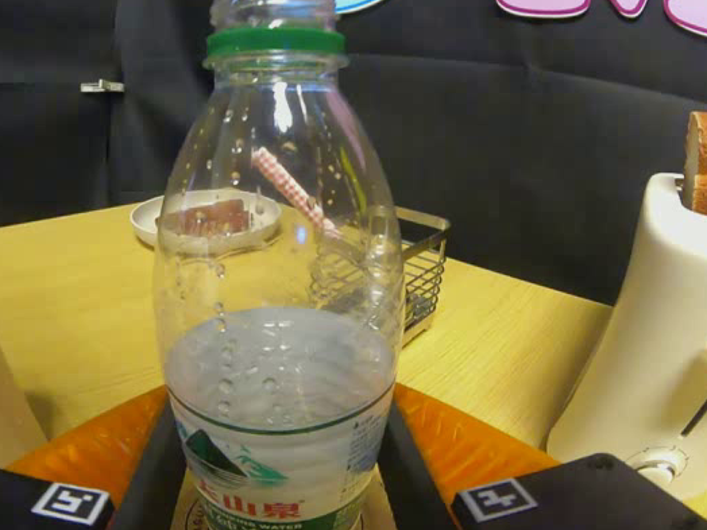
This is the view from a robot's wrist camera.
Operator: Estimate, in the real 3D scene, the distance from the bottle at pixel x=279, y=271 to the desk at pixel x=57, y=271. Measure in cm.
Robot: 42.9
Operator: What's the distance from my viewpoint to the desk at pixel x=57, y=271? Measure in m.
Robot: 0.397
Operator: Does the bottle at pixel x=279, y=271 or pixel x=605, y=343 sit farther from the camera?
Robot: pixel x=605, y=343
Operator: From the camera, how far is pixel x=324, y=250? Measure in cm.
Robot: 9.1
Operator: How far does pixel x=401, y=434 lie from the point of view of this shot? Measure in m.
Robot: 0.118
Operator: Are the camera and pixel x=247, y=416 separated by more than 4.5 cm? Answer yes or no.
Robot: Yes
